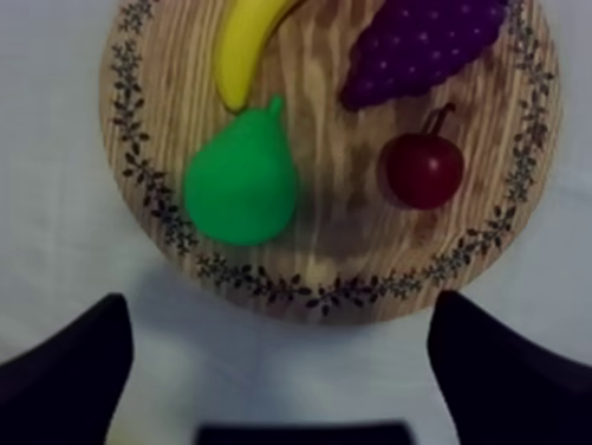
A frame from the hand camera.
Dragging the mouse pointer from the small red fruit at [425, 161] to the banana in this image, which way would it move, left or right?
left
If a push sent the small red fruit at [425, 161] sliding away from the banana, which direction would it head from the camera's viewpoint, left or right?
right
